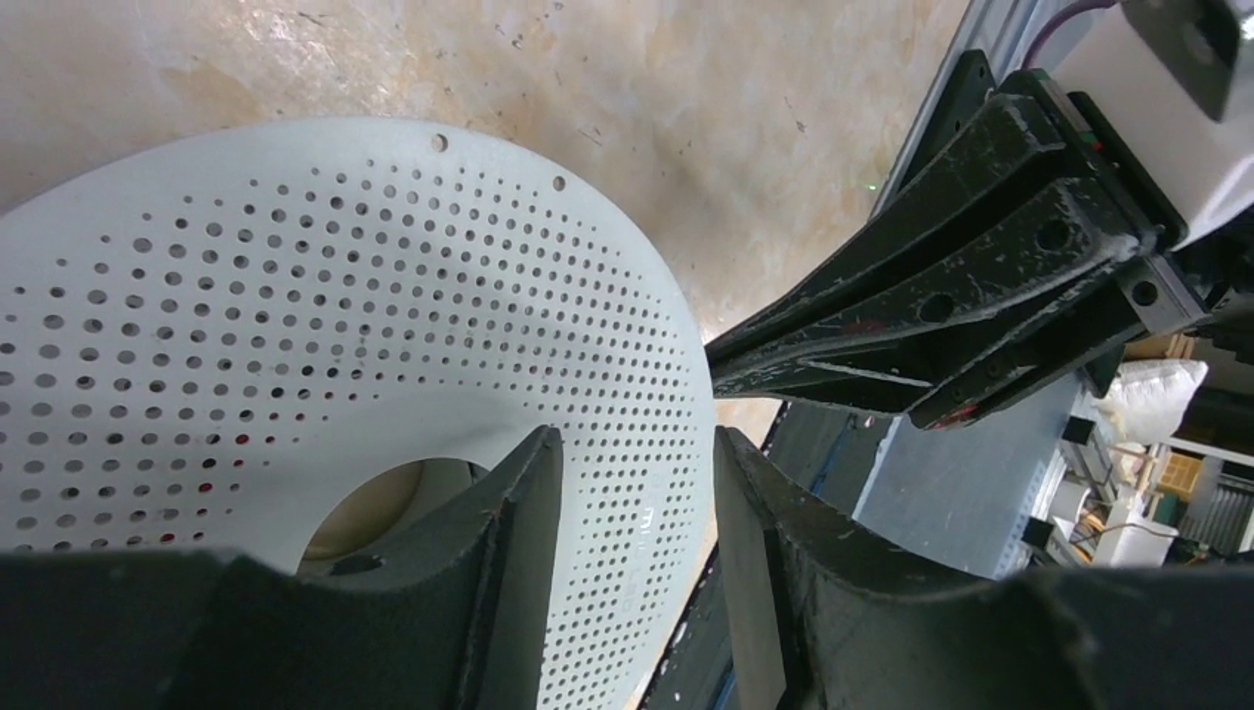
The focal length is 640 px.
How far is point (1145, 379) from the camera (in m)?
2.503
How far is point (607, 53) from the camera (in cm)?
22.7
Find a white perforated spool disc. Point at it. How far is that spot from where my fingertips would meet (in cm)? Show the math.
Where the fingertips would meet: pixel (637, 438), depth: about 14.9 cm
White perforated spool disc: pixel (329, 296), depth: about 12.1 cm
Ahead = object depth - fingertip depth = 12.1 - 14.9 = -2.8 cm
Right of the fingertips: about -5.9 cm
Down from the fingertips: about -3.0 cm
Distance = sqrt(ahead^2 + right^2 + down^2) = sqrt((-2.8)^2 + (-5.9)^2 + (-3.0)^2) = 7.2 cm
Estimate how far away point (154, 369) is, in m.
0.107
